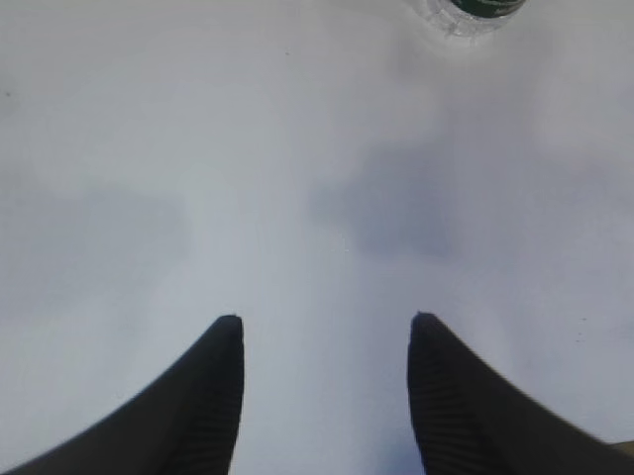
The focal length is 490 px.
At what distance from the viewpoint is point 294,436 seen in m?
0.272

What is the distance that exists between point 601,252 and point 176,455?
300 millimetres

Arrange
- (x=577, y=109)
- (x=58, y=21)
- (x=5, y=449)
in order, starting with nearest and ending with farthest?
(x=5, y=449) → (x=58, y=21) → (x=577, y=109)

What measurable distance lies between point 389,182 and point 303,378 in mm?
124

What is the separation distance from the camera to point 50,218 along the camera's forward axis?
27.4 cm

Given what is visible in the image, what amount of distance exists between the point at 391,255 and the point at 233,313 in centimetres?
9.8

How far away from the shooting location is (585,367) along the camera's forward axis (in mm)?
290

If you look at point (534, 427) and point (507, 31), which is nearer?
point (534, 427)

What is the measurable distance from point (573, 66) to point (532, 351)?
0.180 metres

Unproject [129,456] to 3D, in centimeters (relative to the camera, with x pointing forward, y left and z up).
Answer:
(6.5, 2.5, -3.1)

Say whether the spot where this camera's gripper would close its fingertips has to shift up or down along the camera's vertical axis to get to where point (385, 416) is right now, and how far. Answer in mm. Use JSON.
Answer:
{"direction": "down", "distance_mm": 79}

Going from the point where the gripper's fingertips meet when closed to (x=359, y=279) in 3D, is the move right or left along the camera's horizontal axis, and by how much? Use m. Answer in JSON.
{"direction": "right", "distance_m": 0.022}

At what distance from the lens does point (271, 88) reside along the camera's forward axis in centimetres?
29.3

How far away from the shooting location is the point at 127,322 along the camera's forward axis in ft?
0.890

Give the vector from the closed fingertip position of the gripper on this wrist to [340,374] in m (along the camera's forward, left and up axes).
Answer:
(0.157, -0.011, -0.056)

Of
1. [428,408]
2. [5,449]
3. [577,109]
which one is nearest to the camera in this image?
[428,408]

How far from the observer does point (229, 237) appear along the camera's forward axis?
0.281 m

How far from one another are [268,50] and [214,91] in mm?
42

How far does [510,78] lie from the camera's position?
307 millimetres

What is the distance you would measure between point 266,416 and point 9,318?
15.0cm

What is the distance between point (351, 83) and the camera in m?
0.298

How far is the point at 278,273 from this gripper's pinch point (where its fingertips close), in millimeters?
162

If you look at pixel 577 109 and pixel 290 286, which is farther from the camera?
pixel 577 109

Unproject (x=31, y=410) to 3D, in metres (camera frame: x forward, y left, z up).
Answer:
(0.262, 0.153, -0.101)

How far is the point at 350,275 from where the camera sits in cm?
28.4

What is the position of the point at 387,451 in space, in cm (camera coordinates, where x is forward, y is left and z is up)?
(27.5, -3.9, -12.9)

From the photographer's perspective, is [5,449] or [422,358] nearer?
[422,358]
